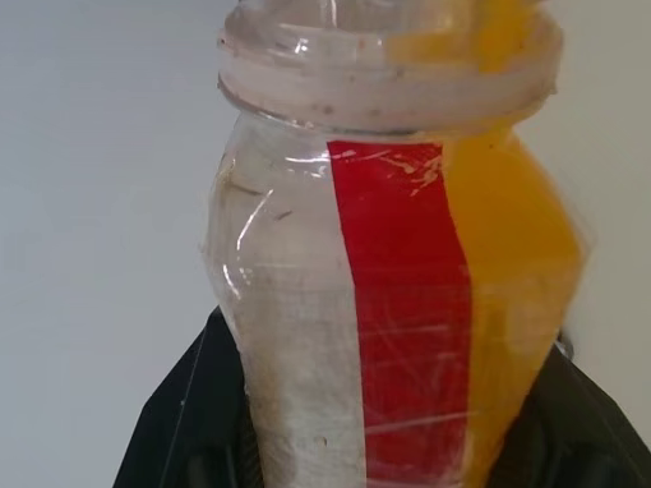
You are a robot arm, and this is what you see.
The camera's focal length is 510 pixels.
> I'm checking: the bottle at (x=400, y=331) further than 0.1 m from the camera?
No
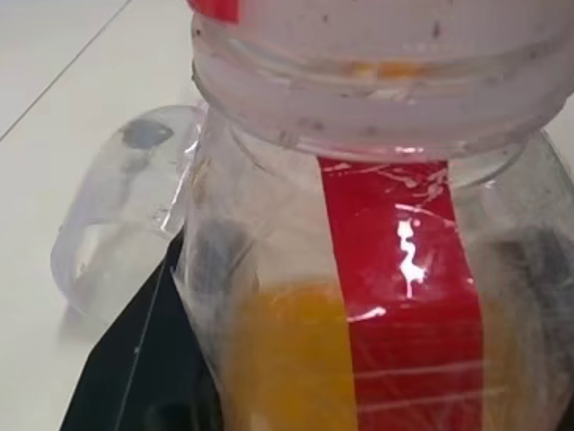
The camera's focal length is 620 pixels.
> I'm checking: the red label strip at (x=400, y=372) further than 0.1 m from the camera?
No
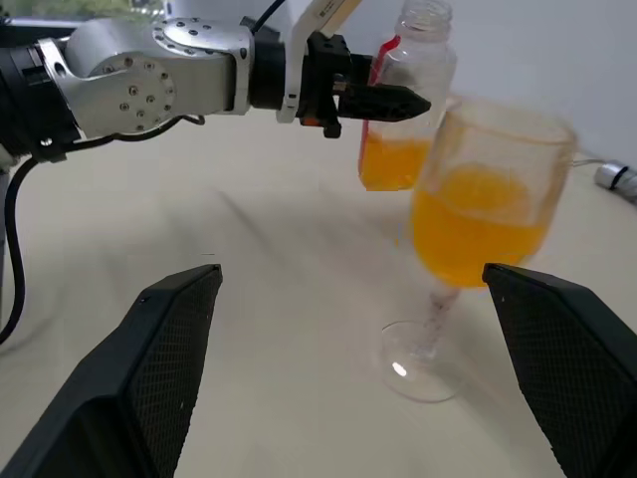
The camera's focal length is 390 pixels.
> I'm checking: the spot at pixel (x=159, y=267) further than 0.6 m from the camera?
No
